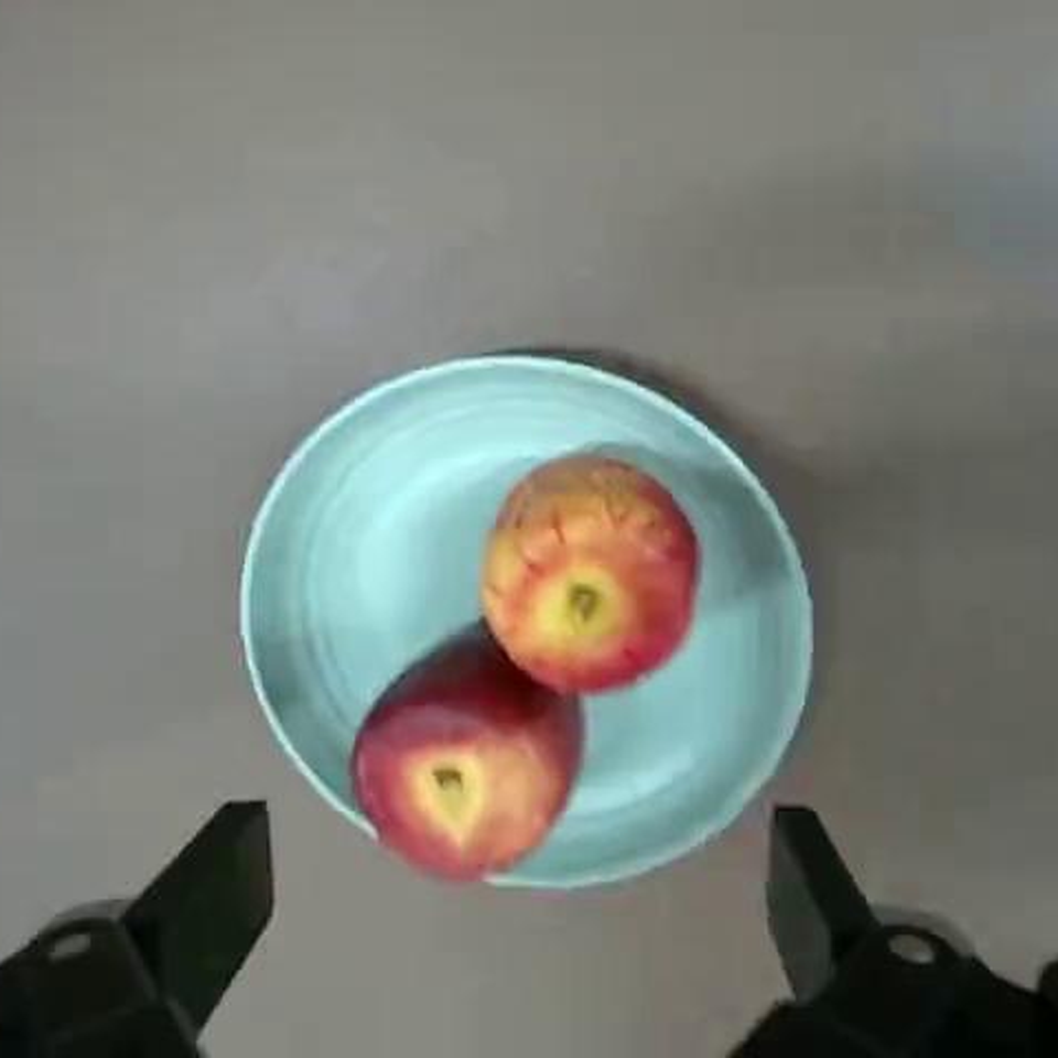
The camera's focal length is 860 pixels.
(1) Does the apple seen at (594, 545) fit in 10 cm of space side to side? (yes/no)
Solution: yes
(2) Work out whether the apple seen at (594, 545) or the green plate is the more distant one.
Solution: the green plate
